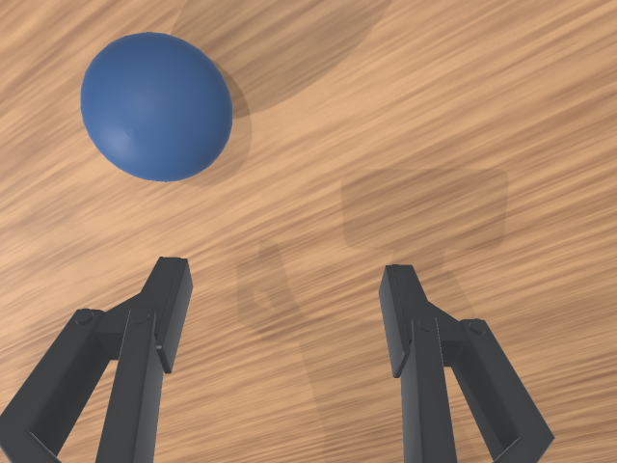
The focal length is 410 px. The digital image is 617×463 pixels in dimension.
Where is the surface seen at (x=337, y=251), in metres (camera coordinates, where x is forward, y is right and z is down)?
(0.266, 0.019, 0.013)

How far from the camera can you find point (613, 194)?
0.233 m

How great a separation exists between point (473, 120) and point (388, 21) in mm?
68

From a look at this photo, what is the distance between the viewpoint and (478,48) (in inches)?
7.84

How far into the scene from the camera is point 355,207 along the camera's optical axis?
249 millimetres

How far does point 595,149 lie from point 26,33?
1.007 ft

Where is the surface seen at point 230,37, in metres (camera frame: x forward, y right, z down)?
(0.204, -0.039, -0.098)

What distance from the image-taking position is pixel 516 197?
0.238 metres

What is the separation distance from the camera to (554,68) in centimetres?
20.2

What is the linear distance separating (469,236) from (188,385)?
10.13 inches

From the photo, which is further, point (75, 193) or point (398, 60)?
point (75, 193)

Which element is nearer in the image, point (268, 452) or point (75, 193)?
point (75, 193)

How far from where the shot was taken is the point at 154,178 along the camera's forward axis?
0.186m

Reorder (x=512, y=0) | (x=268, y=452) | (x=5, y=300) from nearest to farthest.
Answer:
(x=512, y=0)
(x=5, y=300)
(x=268, y=452)

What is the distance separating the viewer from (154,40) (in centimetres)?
16.7

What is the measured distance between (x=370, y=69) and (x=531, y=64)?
79 millimetres

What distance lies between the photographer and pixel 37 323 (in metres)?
0.320
